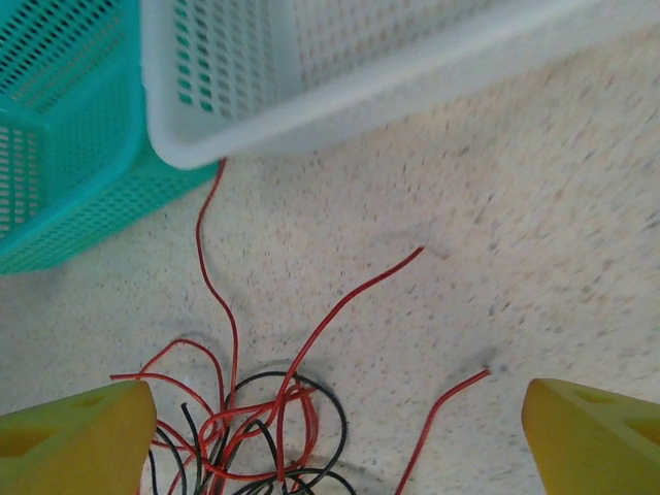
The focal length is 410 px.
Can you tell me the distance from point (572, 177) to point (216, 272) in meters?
0.263

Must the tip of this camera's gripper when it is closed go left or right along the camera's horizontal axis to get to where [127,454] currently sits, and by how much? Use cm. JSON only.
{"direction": "left", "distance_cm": 4.4}

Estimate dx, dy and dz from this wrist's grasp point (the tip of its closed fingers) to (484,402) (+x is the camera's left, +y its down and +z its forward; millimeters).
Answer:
(-83, 49, 128)

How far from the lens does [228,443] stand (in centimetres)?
28.3

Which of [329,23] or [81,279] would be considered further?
[81,279]

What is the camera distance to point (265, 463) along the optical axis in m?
0.290

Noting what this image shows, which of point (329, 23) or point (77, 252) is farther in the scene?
point (77, 252)

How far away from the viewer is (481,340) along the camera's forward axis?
22.6cm

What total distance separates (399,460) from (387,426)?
0.066 ft

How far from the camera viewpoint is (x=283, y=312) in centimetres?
29.8

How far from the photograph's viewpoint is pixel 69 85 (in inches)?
18.32

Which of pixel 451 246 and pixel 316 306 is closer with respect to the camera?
pixel 451 246

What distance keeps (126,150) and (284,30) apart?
0.524ft

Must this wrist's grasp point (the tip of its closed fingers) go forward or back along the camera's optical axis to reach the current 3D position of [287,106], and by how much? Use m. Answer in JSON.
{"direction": "forward", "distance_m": 0.086}

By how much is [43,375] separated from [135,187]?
1.023ft

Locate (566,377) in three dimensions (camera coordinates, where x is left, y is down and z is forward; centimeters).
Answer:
(-11.9, 6.4, 20.3)

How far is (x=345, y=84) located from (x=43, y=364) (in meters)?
0.494

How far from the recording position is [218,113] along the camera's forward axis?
25.4 centimetres

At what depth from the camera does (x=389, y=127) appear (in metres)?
0.271

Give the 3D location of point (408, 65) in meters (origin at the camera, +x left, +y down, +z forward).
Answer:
(-0.029, -0.070, 0.151)

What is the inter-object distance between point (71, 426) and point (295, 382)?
222mm

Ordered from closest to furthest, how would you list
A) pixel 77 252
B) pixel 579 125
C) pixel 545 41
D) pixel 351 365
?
pixel 545 41 < pixel 579 125 < pixel 351 365 < pixel 77 252

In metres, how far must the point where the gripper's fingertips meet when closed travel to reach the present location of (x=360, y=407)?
0.178

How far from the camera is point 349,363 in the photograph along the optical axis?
266 mm

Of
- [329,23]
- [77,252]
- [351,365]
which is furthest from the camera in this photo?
[77,252]

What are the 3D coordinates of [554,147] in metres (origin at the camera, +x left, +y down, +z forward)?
(-0.121, -0.057, 0.218)

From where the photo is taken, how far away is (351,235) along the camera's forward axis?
27.6 cm
